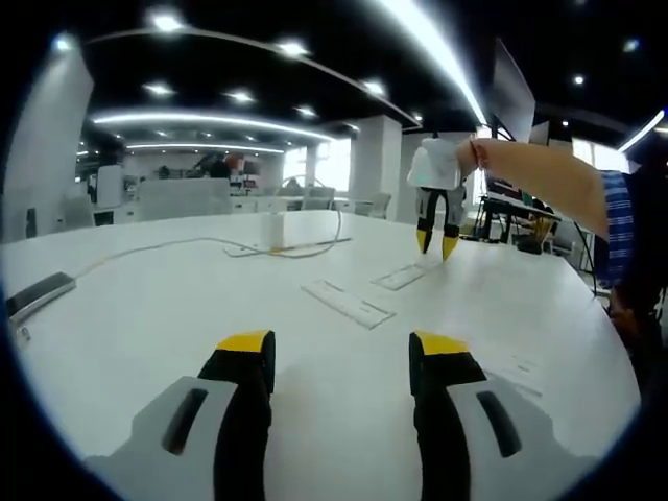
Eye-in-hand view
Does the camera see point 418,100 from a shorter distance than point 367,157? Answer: yep
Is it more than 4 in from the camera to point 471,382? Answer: nope
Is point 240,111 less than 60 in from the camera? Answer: nope
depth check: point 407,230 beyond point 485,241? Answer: yep
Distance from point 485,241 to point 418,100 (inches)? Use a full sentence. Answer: In the real scene, point 418,100 and point 485,241 are separated by 135.8 in, point to point.
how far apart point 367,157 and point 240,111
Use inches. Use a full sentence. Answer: The 3D distance between point 367,157 and point 240,111 comes to 113.3 in.
